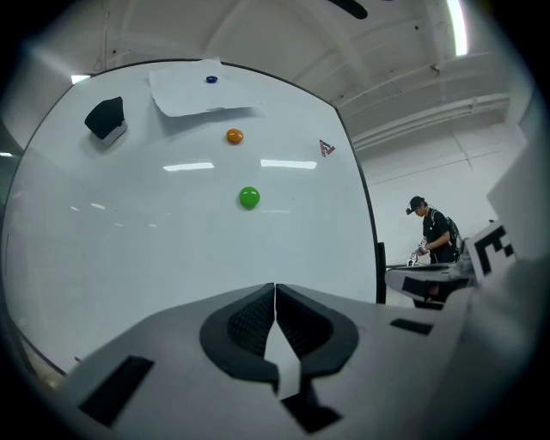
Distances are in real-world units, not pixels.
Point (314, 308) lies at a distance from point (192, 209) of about 6.9 in.
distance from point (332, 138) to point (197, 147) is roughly 14.2 in
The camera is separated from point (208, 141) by 7.2 in.
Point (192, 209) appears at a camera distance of 6.2 in.
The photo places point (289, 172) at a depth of 9.2 in.
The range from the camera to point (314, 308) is 2.5 in.
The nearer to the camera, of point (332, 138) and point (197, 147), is point (197, 147).
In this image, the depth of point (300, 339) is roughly 2.7 in.
